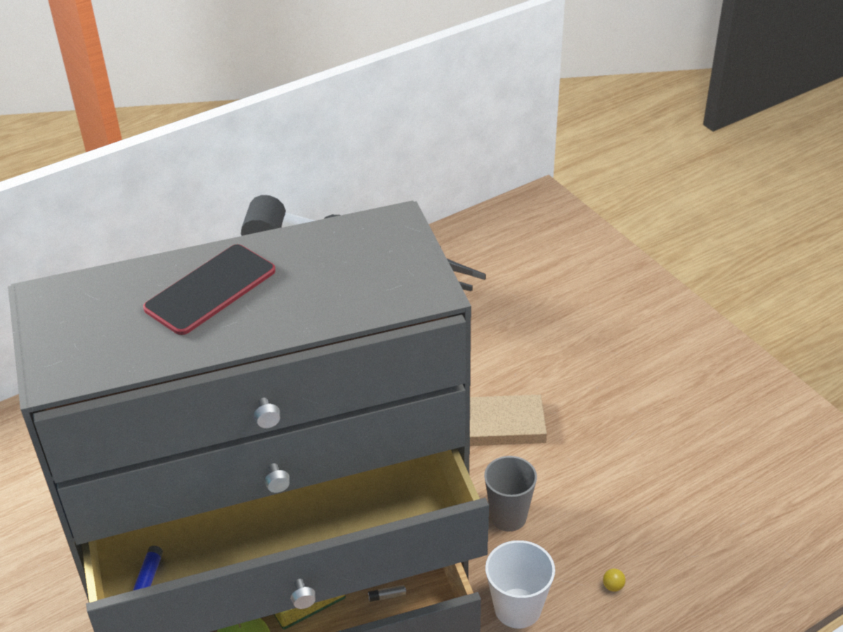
### depth of the ball located at column 614, row 580
A) 1.66 meters B) 0.89 meters
A

### Depth to the battery located at column 387, row 593, please.
A) 0.75 meters B) 1.65 meters
B

### what is distance of the spot at pixel column 410, row 594 to the camera
A) 1.67 meters B) 15.61 meters C) 7.41 meters D) 3.52 meters
A

### is the cup located at column 509, row 482 more distant from the lens than the spot at pixel column 574, row 31
A) Yes B) No
B

### please estimate depth for the box located at column 507, row 420
A) 1.88 meters B) 0.92 meters
A

